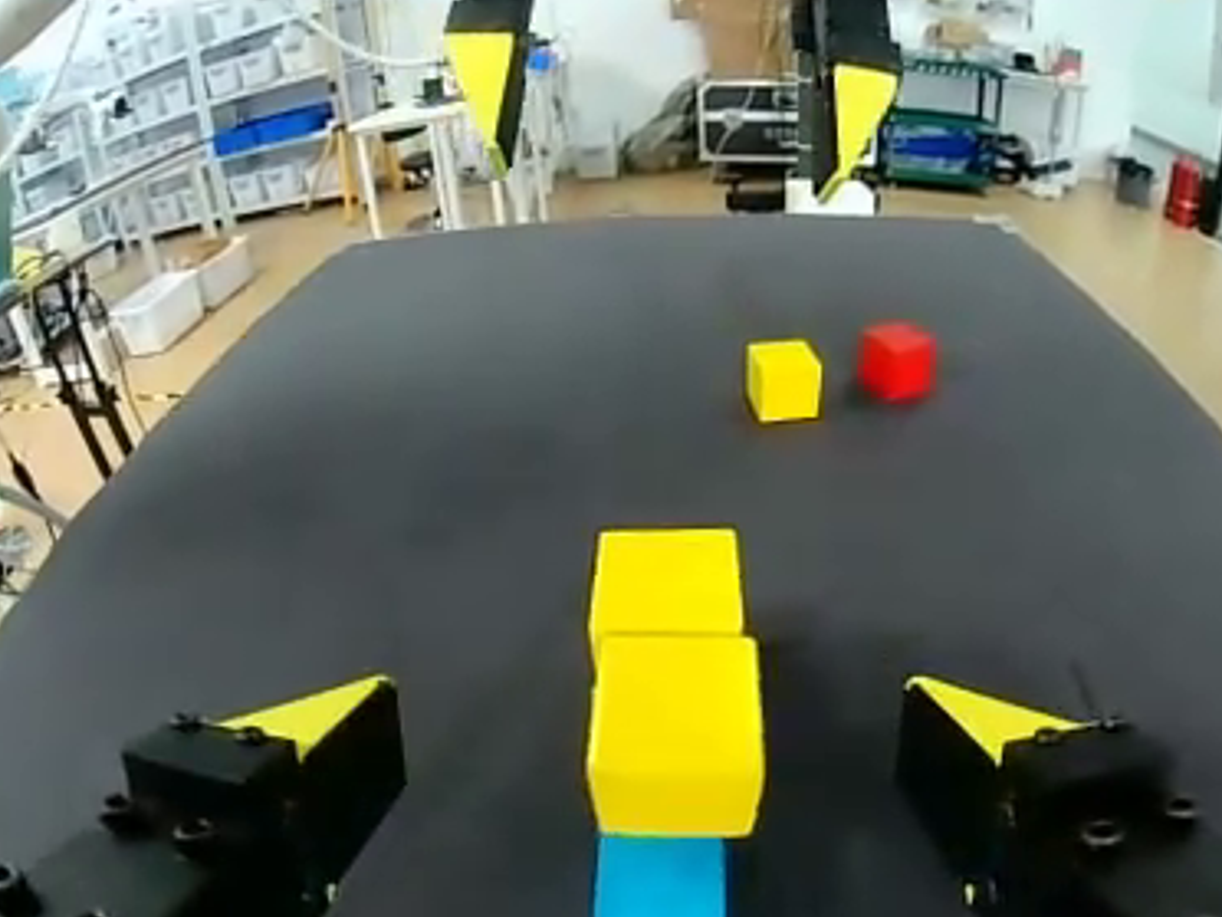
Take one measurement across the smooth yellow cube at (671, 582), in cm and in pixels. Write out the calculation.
True size: about 3.1 cm
Opposite edges: (592, 590), (739, 576)
Size in the image = sqrt((739 - 592)^2 + (590 - 576)^2) = 148 px
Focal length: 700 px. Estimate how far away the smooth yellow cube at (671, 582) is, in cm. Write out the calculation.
Distance = focal length * true size / size in the image = 700 * 3.1 / 148 = 14.7 cm
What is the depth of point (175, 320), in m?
2.350
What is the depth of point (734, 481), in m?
0.311
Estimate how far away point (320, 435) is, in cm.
35.4
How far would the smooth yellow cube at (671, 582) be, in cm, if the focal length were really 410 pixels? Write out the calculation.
Distance = focal length * true size / size in the image = 410 * 3.1 / 148 = 8.6 cm
